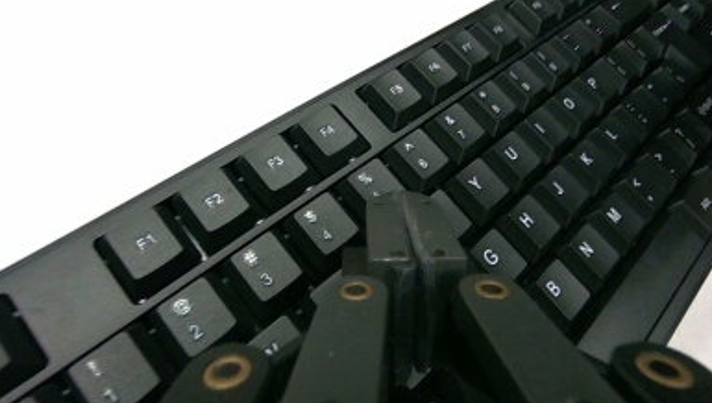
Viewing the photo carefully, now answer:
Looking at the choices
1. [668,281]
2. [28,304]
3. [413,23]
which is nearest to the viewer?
[28,304]

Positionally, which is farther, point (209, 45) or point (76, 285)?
point (209, 45)

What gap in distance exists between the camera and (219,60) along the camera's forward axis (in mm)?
151

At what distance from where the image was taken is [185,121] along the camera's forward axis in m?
0.137

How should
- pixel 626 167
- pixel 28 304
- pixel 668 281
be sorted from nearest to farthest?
1. pixel 28 304
2. pixel 668 281
3. pixel 626 167

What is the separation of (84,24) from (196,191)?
9.4 cm

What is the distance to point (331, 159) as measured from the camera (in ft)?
0.381

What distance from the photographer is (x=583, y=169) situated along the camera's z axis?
0.135 meters

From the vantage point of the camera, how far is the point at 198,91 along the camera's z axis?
143mm

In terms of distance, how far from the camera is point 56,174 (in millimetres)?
121

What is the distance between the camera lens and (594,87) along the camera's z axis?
153 mm

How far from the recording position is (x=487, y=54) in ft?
0.480

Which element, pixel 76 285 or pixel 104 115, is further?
pixel 104 115

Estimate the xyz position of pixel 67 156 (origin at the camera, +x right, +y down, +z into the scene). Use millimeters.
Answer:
(-88, -14, 124)

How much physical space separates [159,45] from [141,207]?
7.8 cm

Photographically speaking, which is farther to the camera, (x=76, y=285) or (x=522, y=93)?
(x=522, y=93)

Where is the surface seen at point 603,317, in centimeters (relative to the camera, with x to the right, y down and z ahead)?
(7.2, 3.4, 11.5)

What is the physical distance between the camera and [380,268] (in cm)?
7.6

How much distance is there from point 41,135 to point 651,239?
0.651ft

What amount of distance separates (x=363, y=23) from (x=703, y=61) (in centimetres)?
15.4

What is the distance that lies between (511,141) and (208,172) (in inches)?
3.77

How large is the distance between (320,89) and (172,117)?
2.11 inches

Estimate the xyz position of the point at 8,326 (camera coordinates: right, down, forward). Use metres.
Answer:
(-0.074, 0.027, 0.087)
